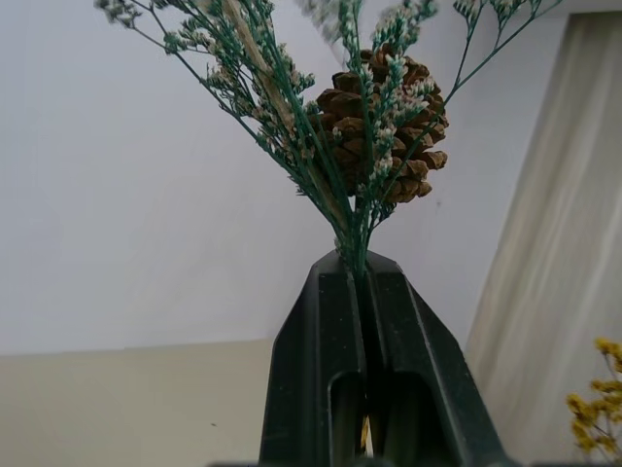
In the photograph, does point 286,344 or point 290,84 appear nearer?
point 286,344

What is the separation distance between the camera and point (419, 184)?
0.316 feet

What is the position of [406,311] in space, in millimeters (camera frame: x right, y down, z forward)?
(17, 14, 69)

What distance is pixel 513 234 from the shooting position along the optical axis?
3.891ft

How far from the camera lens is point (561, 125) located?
43.47 inches

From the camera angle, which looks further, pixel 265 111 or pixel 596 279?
pixel 596 279

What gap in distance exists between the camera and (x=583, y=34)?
3.452 ft

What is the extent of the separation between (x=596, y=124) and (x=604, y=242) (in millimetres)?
328

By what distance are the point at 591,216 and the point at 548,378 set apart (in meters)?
0.496

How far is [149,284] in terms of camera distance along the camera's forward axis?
1.952 feet

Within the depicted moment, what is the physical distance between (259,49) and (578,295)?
1255 millimetres

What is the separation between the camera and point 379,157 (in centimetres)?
8.8

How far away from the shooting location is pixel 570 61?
1.085 metres

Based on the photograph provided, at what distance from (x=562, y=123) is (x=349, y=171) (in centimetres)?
128.0

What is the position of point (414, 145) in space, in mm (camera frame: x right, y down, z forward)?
(25, -21, 91)

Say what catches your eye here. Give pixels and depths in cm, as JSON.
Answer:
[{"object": "pine cone", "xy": [412, 132], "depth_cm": 9.3}]

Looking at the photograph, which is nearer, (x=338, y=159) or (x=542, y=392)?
(x=338, y=159)

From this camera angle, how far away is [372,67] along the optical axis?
0.306ft
